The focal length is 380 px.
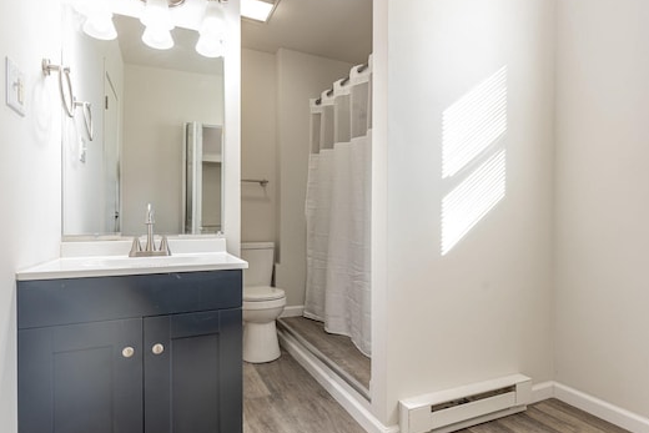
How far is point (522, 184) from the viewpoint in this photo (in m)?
2.01

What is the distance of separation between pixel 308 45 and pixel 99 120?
204cm

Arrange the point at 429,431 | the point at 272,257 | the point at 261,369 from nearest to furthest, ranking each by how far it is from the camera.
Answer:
the point at 429,431 < the point at 261,369 < the point at 272,257

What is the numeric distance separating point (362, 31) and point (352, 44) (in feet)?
0.74

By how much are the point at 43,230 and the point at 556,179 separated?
8.00 feet

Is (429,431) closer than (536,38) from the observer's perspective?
Yes

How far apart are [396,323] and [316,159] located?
5.58 feet

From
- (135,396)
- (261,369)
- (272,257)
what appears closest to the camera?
(135,396)

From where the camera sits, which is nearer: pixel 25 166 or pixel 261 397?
pixel 25 166

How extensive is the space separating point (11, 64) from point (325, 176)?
2032 millimetres

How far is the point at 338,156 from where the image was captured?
2.72m

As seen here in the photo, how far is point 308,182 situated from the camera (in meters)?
3.08

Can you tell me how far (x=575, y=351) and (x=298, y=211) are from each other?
228 centimetres

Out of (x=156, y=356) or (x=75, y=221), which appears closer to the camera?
(x=156, y=356)

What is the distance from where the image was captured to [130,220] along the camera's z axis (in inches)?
70.5

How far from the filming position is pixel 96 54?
5.78ft

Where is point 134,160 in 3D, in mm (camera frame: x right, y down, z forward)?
(-916, -268, 1844)

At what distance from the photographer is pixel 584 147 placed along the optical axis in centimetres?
197

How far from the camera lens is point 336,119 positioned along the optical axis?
2721 millimetres

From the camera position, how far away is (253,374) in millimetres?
2360

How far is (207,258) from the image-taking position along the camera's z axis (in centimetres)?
152

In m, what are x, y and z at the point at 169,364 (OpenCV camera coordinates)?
(-0.53, 0.50, 1.27)

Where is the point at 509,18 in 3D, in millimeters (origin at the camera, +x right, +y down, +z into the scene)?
(953, -1018, 1974)
